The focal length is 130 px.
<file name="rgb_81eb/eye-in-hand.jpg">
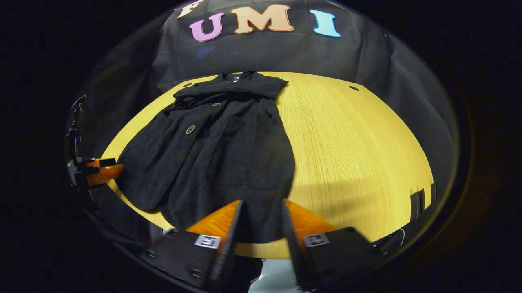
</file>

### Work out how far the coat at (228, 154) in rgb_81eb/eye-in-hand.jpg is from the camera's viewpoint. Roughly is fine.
Its depth is about 0.21 metres.

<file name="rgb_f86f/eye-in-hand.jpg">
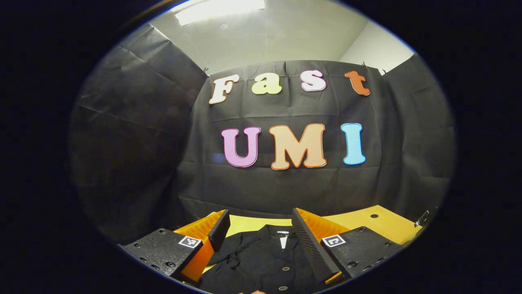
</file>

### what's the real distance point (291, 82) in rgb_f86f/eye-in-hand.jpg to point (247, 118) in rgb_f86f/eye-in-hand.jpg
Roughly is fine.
I get 0.43 metres.

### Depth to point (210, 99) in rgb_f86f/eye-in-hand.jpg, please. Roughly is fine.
Approximately 1.01 metres.

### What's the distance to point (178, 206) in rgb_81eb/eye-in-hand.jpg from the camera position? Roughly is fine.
I'd say 0.15 metres.

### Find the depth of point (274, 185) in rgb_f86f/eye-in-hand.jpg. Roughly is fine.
Point (274, 185) in rgb_f86f/eye-in-hand.jpg sits about 0.76 metres away.

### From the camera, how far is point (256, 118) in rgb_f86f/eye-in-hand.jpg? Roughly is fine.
0.83 metres from the camera.

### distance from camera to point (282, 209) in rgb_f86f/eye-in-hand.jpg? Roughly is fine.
Roughly 0.73 metres.

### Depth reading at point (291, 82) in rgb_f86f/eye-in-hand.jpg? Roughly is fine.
0.78 metres or so.

